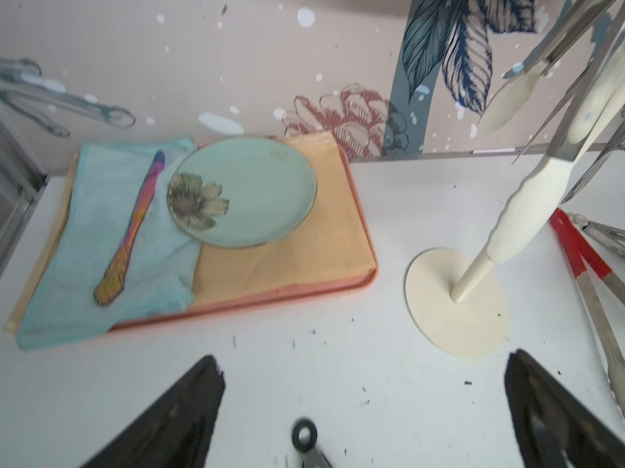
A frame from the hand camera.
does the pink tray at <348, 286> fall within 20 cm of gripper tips No.
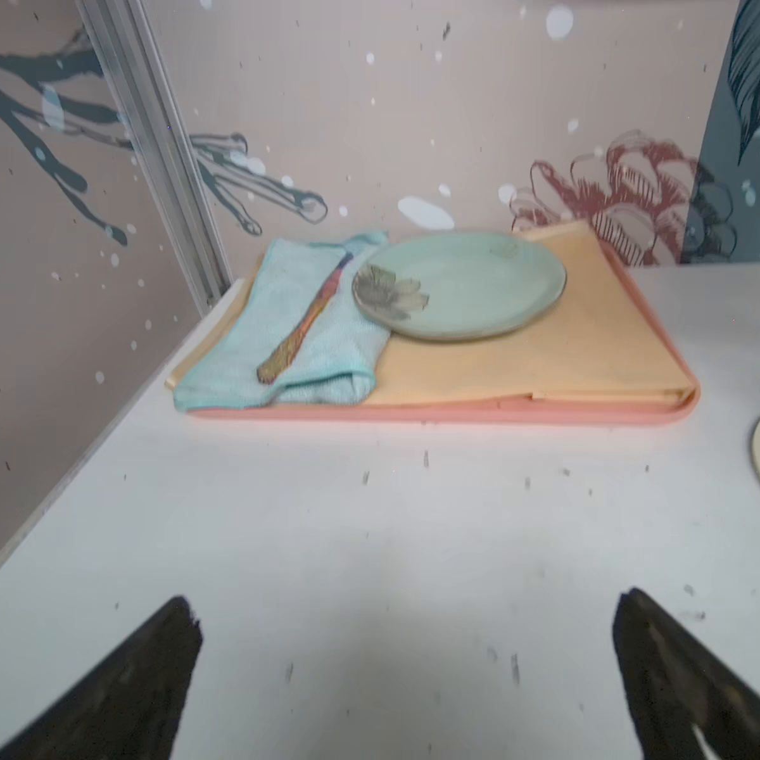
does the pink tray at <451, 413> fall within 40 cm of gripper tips Yes.
